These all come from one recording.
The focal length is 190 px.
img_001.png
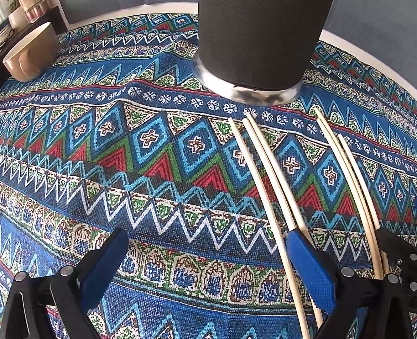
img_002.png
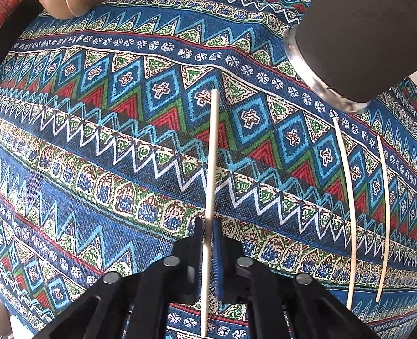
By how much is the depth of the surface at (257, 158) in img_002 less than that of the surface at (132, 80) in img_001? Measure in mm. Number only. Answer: 24
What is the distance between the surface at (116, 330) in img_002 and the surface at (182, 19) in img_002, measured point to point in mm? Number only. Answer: 233
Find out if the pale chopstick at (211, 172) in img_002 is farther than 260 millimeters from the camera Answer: no
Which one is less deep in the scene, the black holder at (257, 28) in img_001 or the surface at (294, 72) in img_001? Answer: black holder at (257, 28) in img_001
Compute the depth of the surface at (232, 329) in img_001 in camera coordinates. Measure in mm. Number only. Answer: 89
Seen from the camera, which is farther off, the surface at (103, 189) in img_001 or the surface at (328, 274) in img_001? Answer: surface at (103, 189) in img_001
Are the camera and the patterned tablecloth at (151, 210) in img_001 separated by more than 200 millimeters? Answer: no
